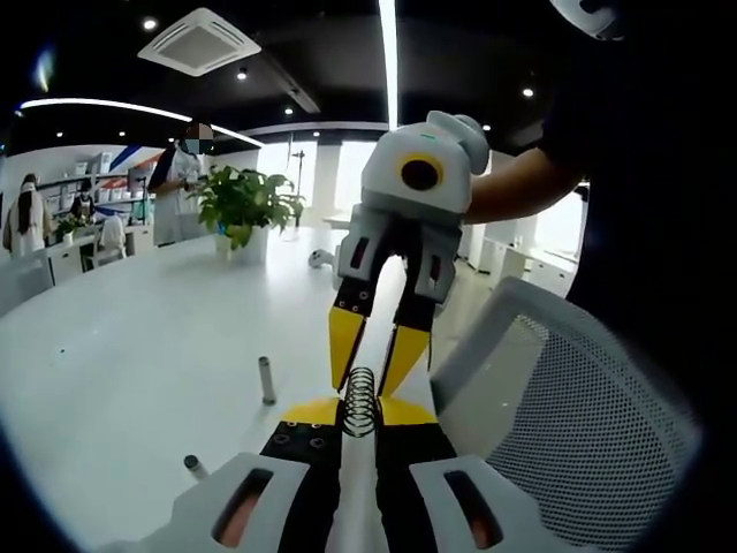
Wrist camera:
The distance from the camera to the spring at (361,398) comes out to 4.5 in.
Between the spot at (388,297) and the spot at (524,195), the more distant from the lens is the spot at (388,297).
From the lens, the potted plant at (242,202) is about 25.5 in away.
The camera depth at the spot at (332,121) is 165.6 in.
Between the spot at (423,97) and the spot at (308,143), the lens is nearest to the spot at (423,97).
